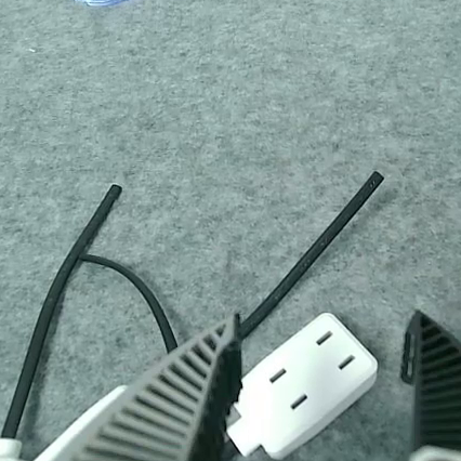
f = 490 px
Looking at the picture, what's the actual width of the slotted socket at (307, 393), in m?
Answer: 0.033
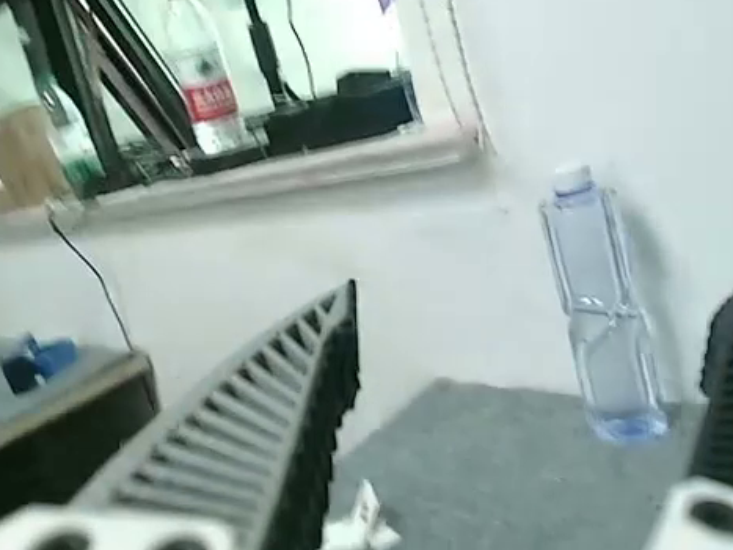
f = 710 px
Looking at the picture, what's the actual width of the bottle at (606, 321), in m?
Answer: 0.056
